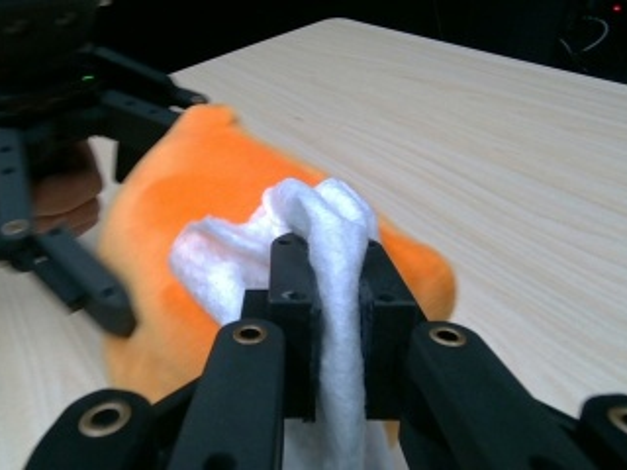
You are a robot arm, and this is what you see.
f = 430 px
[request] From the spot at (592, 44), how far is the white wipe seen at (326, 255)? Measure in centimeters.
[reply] 183.3 centimeters.
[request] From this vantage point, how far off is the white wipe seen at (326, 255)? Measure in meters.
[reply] 0.090 meters.
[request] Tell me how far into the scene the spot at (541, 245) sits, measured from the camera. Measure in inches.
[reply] 10.9 inches.
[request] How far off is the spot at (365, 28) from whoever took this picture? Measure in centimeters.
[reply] 61.8 centimeters.
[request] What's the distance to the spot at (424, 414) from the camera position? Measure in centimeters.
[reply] 6.7 centimeters.
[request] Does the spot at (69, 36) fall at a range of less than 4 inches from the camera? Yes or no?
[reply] No.
